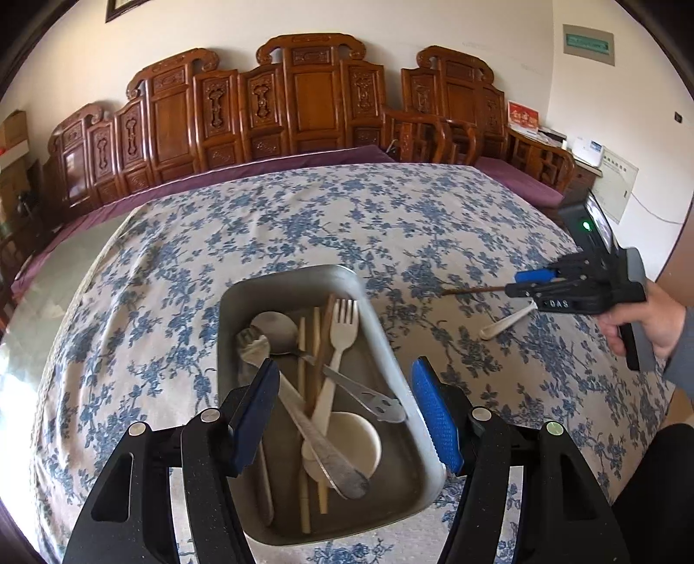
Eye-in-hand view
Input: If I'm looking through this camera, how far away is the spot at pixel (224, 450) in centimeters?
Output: Depth: 6.5 cm.
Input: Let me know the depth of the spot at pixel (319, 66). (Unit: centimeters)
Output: About 90.3 cm from the camera.
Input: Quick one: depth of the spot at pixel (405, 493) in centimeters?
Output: That's 15.0 cm.
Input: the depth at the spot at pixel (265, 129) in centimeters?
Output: Roughly 101.8 cm from the viewpoint.
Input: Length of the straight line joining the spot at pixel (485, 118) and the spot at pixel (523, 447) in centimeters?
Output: The distance is about 171.0 cm.
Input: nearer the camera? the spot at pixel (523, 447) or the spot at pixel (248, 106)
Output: Closer: the spot at pixel (523, 447)
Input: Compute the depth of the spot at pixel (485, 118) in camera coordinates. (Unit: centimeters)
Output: Looks like 114.9 cm.
